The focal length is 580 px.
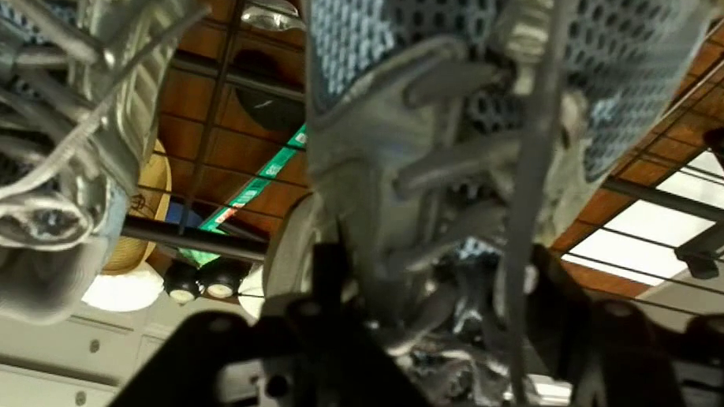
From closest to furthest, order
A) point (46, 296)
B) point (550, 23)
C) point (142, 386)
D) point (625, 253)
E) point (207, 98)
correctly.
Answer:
point (142, 386) < point (550, 23) < point (46, 296) < point (207, 98) < point (625, 253)

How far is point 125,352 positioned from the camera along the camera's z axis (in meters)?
1.812

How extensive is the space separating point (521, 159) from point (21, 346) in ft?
6.250

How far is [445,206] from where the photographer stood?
13.3cm

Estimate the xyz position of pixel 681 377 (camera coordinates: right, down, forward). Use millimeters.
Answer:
(62, 34, 118)

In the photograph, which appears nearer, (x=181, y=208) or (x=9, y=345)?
(x=181, y=208)

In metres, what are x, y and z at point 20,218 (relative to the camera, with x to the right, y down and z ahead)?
(-0.096, 0.004, 0.155)

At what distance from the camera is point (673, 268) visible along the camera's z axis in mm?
957

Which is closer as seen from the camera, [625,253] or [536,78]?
[536,78]

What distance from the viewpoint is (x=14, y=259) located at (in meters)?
0.205

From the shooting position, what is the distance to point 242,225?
2.666 feet

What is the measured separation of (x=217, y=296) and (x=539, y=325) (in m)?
0.864

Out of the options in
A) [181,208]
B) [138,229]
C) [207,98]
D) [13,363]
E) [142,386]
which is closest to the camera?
[142,386]

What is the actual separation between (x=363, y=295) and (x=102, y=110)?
0.085m

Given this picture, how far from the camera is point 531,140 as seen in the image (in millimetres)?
126

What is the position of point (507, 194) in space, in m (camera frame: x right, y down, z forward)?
(0.032, -0.002, 0.132)

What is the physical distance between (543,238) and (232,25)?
47.7 centimetres

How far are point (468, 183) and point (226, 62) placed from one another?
507 millimetres

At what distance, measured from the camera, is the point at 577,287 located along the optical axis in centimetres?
14.1

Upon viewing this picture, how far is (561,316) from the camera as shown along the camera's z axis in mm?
137

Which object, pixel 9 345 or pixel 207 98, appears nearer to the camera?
pixel 207 98

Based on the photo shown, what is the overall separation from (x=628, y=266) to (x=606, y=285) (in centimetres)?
5.9

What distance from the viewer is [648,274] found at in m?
0.953
